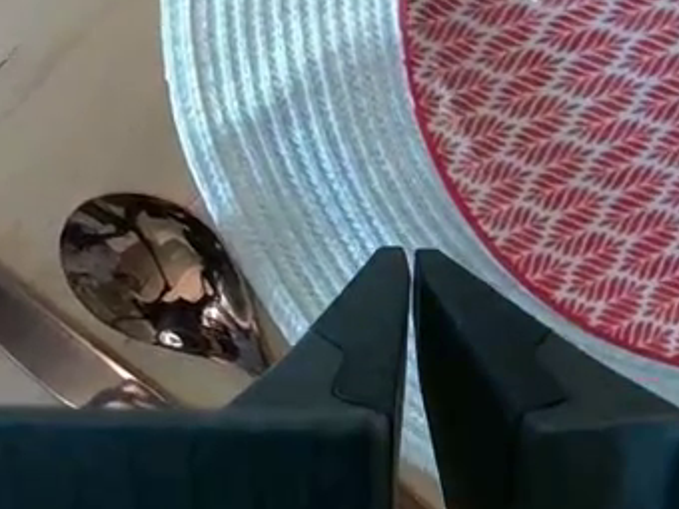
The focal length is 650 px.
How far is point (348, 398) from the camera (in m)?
0.060
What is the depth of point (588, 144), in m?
0.197
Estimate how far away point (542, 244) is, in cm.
18.9
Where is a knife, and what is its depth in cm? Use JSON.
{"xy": [66, 360], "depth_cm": 19.5}
